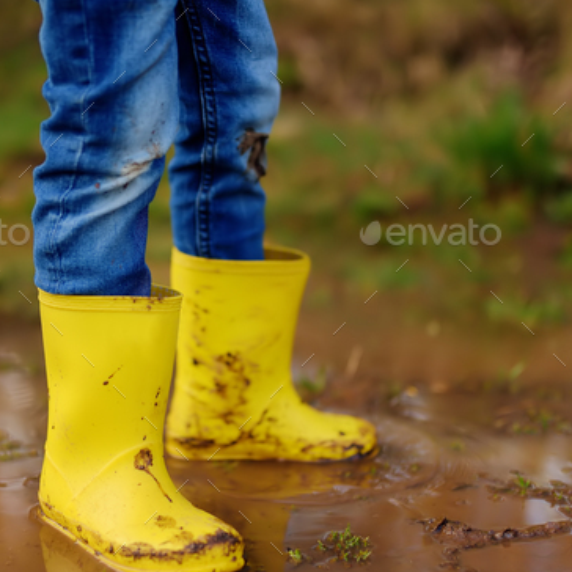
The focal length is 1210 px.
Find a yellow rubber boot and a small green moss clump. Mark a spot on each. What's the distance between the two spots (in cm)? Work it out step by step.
Yellow rubber boot: at (123, 440), depth ≈ 92.4 cm
Small green moss clump: at (346, 546), depth ≈ 92.8 cm
Difference in the image plane ≈ 18.9 cm
Depth difference = 92.8 - 92.4 = 0.4 cm
Distance = sqrt(difference in the image plane^2 + depth difference^2) = sqrt(18.9^2 + 0.4^2) = 18.9 cm
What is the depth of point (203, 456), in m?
1.099
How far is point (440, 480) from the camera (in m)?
1.051
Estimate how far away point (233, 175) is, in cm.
103.7
